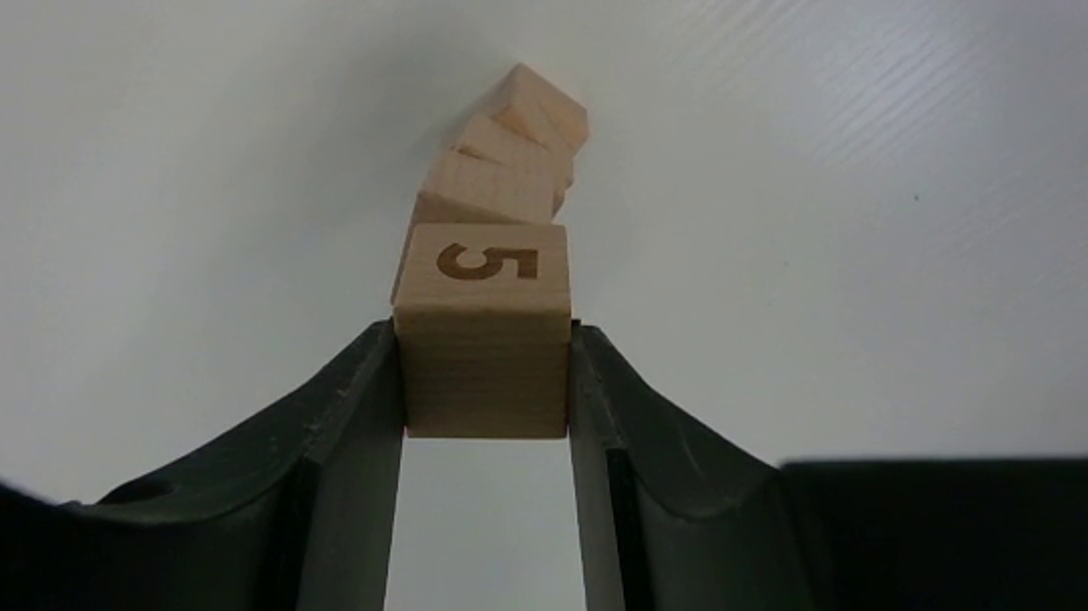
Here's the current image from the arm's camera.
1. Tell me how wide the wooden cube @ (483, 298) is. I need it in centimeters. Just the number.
3.0
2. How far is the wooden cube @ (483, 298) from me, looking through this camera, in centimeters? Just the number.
13.7
